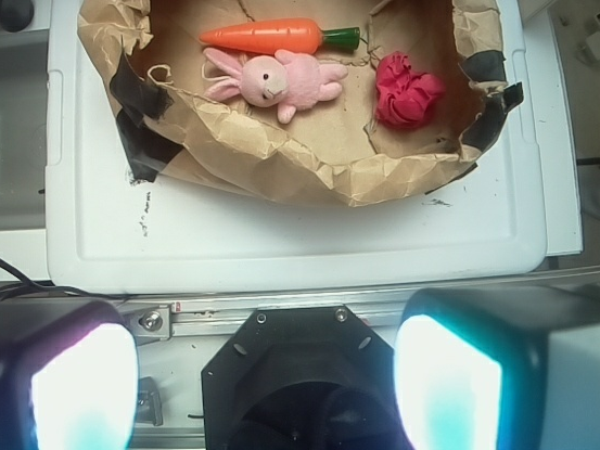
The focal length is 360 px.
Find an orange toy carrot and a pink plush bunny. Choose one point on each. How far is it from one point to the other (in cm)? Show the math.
Orange toy carrot: pixel (267, 35), depth: about 29.1 cm
Pink plush bunny: pixel (275, 79), depth: about 28.0 cm
Difference in the image plane: about 4.1 cm
Depth difference = 29.1 - 28.0 = 1.1 cm
Distance = sqrt(difference in the image plane^2 + depth difference^2) = sqrt(4.1^2 + 1.1^2) = 4.2 cm
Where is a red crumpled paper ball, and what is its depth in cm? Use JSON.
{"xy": [405, 90], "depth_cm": 27.3}
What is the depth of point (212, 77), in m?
0.307
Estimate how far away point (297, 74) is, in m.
0.284
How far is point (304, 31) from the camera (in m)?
0.292
